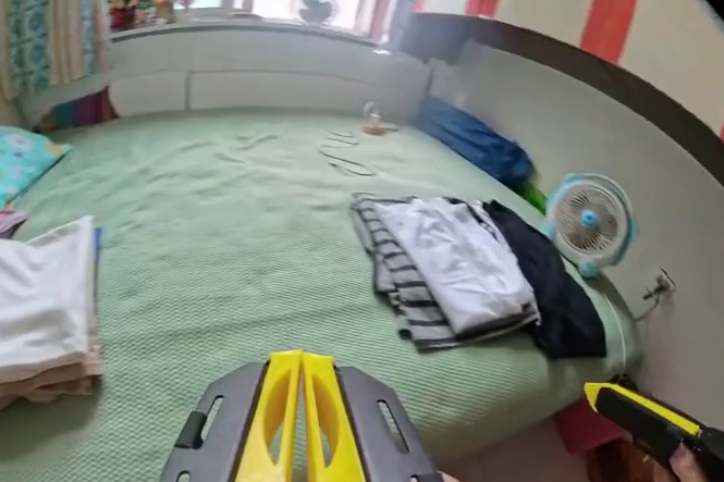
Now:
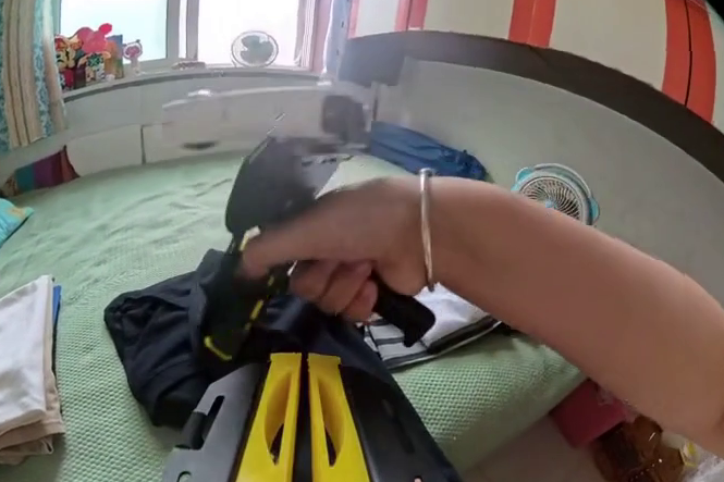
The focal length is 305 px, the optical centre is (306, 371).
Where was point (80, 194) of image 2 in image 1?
[119, 135]
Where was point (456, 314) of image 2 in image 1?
[487, 308]
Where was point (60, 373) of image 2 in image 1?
[100, 316]
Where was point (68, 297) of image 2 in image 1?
[108, 240]
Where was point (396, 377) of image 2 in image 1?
[422, 359]
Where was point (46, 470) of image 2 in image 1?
[80, 410]
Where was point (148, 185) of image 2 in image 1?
[191, 133]
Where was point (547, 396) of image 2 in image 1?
[556, 400]
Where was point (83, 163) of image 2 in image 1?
[124, 104]
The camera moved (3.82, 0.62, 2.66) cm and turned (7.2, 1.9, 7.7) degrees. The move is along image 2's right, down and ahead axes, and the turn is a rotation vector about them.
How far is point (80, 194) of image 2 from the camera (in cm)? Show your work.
Match in image 1: (119, 135)
Lens distortion: too large to triangulate
Depth by eye: about 101.4 cm
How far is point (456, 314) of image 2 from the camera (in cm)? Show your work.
Match in image 1: (487, 308)
Lens distortion: too large to triangulate
Depth by eye: about 50.2 cm
